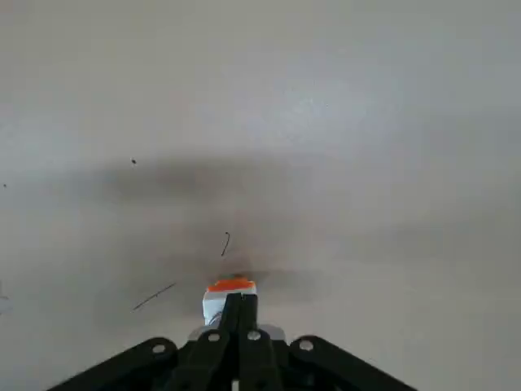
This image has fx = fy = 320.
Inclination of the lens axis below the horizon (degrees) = 81 deg
